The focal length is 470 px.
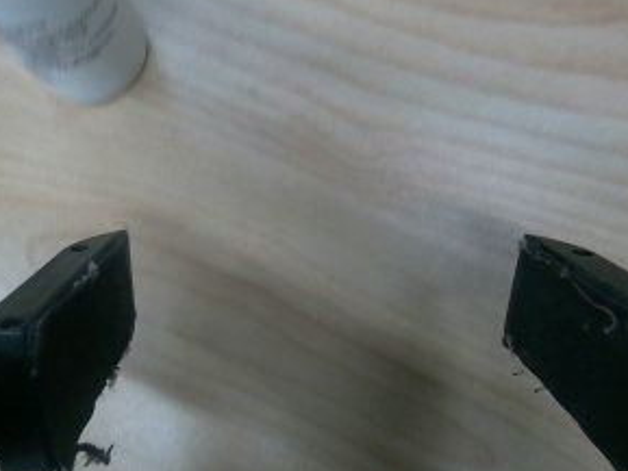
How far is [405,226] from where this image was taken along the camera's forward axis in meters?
0.123

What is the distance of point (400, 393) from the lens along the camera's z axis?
11.7 centimetres

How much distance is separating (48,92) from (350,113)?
0.263ft

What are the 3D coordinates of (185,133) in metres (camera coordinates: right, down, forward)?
(-0.034, -0.027, 0.121)

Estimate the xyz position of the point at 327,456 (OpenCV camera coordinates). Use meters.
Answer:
(0.003, 0.053, 0.113)

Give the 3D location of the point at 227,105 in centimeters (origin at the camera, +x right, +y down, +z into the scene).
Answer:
(-2.3, -3.4, 12.3)

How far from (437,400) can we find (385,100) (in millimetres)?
78

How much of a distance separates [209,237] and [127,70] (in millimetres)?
47

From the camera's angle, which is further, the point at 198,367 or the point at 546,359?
the point at 198,367

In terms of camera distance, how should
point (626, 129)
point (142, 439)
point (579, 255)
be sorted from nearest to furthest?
point (579, 255), point (142, 439), point (626, 129)

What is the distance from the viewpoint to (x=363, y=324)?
11.8 centimetres

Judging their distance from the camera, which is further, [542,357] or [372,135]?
[372,135]

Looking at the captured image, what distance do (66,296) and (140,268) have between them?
0.049 metres

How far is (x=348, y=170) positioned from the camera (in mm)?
124

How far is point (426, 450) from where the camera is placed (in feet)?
0.379

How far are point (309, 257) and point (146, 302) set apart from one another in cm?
4.2

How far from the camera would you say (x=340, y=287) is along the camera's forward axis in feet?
0.390

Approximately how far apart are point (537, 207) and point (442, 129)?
3.2 centimetres

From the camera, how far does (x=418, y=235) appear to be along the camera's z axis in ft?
0.404

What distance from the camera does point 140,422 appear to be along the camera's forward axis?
0.110 m

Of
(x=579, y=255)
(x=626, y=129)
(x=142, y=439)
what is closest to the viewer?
(x=579, y=255)

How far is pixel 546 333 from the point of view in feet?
0.281
